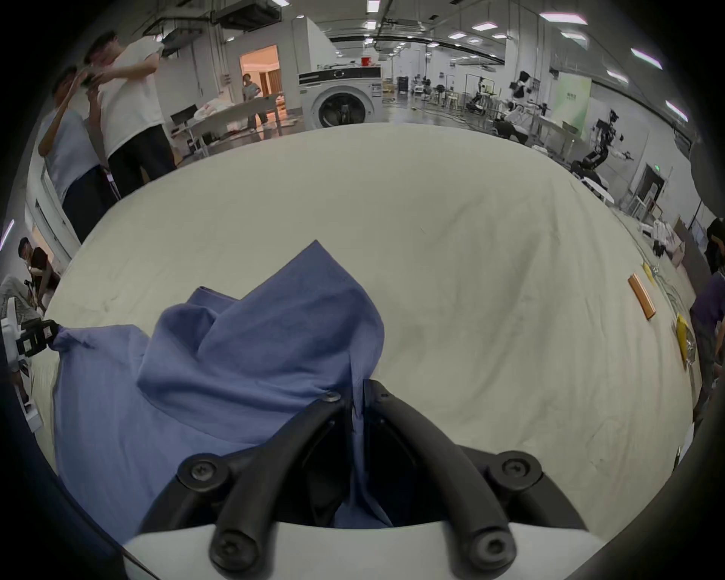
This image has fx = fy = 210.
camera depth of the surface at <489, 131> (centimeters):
307.8
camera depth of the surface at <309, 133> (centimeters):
46.1
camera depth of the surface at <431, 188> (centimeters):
23.3
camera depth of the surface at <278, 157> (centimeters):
34.4
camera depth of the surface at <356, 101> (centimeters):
114.7
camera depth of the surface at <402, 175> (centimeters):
25.7
